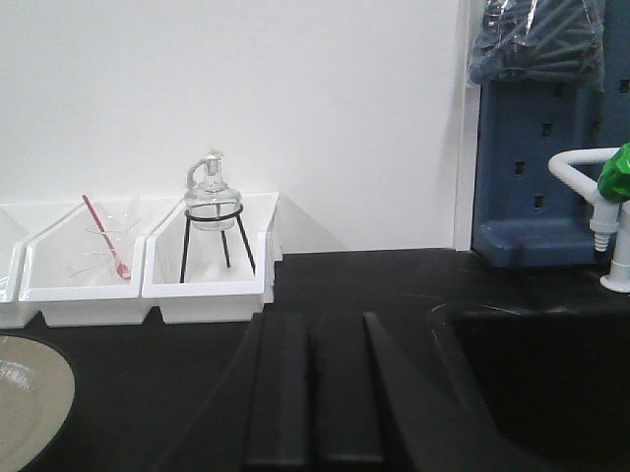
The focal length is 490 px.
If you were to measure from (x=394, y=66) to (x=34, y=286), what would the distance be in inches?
22.91

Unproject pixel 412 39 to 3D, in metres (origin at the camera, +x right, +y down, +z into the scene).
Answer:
(0.145, -0.266, 0.720)

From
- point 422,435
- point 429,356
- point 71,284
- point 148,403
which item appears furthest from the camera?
point 71,284

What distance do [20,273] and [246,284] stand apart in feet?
0.97

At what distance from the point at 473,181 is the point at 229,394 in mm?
749

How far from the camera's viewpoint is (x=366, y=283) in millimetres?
725

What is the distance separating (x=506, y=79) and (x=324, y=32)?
26.4cm

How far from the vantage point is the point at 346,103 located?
0.75 metres

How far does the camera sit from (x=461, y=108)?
0.75 m

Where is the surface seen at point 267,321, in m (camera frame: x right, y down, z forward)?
(-0.010, 0.022, 0.106)

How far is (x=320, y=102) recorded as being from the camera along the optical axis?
0.75 metres

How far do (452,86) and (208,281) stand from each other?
18.86 inches

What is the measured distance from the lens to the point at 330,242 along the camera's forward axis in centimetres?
83.6

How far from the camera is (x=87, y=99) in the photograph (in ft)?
2.49

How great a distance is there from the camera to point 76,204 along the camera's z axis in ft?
2.68

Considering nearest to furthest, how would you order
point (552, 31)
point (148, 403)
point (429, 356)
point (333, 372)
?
point (333, 372) < point (148, 403) < point (429, 356) < point (552, 31)

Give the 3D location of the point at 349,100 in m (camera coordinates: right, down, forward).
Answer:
(0.055, -0.185, 0.752)

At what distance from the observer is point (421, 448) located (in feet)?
0.21

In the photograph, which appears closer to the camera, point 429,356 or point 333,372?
point 333,372

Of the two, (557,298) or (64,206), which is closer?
(557,298)

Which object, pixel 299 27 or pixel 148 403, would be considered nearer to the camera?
pixel 148 403

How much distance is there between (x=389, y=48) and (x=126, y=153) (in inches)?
17.46

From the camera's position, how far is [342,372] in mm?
91
